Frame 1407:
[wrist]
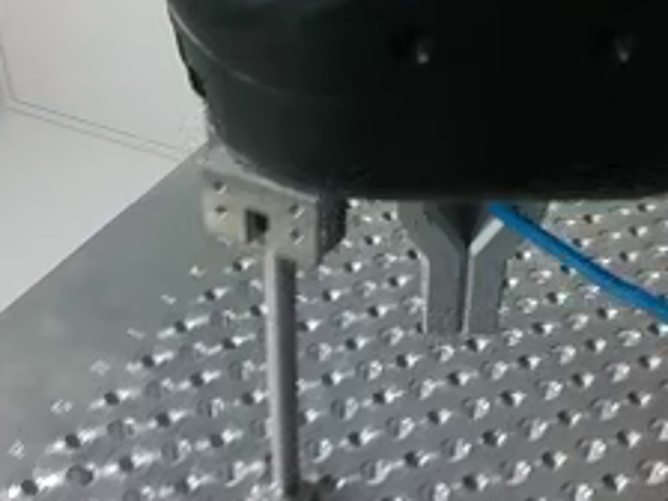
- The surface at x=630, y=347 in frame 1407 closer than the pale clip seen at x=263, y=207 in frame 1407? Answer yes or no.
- no
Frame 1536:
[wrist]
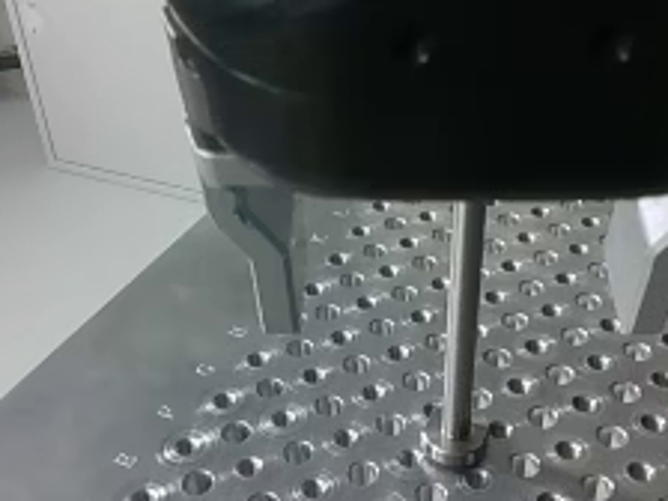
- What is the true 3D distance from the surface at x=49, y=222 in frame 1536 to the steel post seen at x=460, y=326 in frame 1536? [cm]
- Straight line: 147.9 centimeters.
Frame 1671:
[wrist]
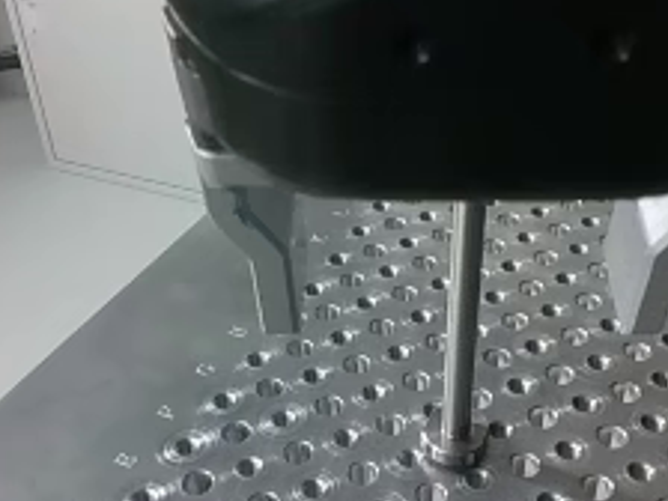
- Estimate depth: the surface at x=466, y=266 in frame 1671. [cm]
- It's roughly 21.7 centimeters from the lens.
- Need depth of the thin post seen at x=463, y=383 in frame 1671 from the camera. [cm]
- It's roughly 23.8 centimeters from the lens.
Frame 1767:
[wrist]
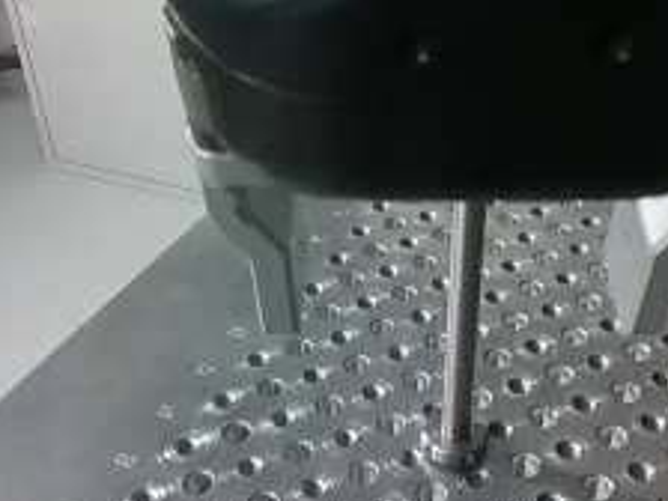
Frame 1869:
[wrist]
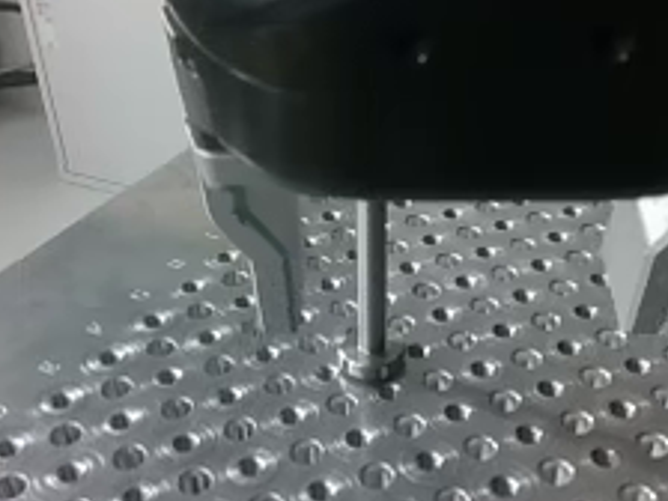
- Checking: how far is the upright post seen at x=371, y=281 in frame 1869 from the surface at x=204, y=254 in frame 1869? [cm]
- Somewhere around 9.0 centimeters.
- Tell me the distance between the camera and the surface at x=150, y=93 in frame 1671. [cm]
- It's roughly 155.7 centimeters from the lens.
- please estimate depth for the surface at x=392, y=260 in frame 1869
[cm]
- Close to 30.8 centimeters.
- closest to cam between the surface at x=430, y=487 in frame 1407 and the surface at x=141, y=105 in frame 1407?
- The surface at x=430, y=487 in frame 1407, it seems.
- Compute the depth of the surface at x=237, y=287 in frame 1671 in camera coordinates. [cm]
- It's roughly 32.1 centimeters from the lens.
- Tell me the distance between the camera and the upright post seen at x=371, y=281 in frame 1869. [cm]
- Around 24.3 centimeters.
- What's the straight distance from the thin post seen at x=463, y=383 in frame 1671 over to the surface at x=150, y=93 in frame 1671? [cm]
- It comes to 139.5 centimeters.
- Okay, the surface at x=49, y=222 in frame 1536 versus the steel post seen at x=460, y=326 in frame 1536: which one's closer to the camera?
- The steel post seen at x=460, y=326 in frame 1536 is in front.
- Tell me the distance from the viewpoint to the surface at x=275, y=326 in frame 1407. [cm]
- Roughly 22.9 centimeters.
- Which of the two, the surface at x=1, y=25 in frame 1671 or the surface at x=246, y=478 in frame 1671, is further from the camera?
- Farther: the surface at x=1, y=25 in frame 1671
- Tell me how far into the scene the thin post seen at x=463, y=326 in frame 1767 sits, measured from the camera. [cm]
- Estimated at 22.7 centimeters.
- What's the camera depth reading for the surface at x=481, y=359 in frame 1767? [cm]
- The surface at x=481, y=359 in frame 1767 sits about 28.5 centimeters away.
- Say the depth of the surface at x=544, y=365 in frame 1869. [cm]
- It's roughly 25.8 centimeters from the lens.
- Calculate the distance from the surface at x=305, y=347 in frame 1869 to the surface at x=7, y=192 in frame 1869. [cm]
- ~160.9 centimeters
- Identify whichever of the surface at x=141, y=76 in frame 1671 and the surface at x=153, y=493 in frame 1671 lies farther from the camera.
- The surface at x=141, y=76 in frame 1671 is further away.
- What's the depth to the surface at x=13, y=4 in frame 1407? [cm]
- That's 159.7 centimeters.
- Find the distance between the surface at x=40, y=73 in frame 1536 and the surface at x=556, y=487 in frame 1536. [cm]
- I get 156.0 centimeters.
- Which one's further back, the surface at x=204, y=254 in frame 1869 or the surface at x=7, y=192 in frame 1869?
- The surface at x=7, y=192 in frame 1869, I'd say.
